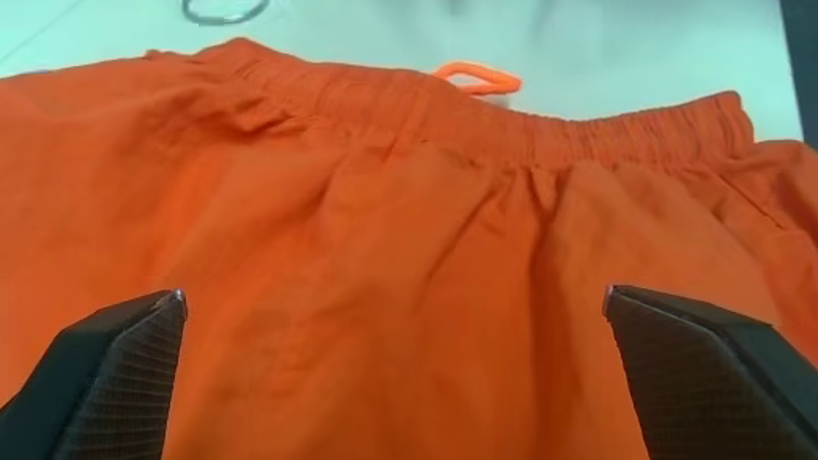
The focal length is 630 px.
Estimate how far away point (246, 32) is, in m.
0.34
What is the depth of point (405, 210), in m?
0.21
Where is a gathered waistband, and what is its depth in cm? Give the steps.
Location: (708, 131)
Edges: (254, 88), (752, 143)
Span in the image = sqrt((752 - 254)^2 + (143 - 88)^2) = 501 px
Real span: about 18.1 cm
Distance from the camera = focal length * real span / span in the image = 630 * 18.1 / 501 = 22.8 cm
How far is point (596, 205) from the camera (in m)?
0.19
